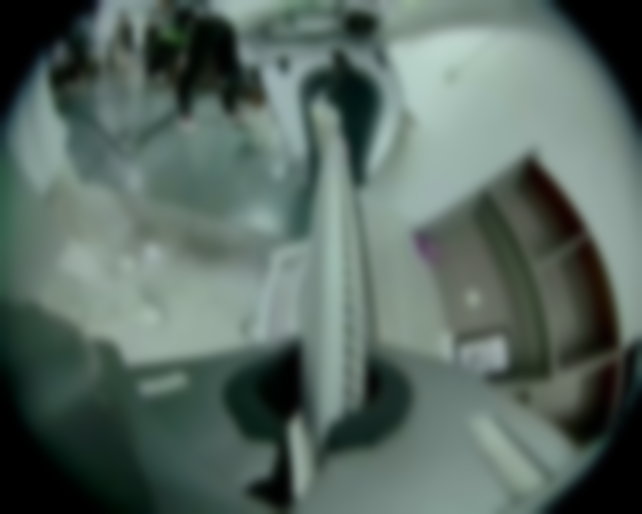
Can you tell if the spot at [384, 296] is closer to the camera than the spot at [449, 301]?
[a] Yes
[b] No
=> a
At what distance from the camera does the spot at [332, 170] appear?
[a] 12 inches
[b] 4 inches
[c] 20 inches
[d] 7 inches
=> b
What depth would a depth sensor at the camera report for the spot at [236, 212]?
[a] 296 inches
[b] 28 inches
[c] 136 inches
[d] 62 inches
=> b
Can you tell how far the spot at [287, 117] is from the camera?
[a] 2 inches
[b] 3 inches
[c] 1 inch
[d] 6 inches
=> b
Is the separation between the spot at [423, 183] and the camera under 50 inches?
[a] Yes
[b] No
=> a
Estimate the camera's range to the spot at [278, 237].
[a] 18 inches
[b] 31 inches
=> b
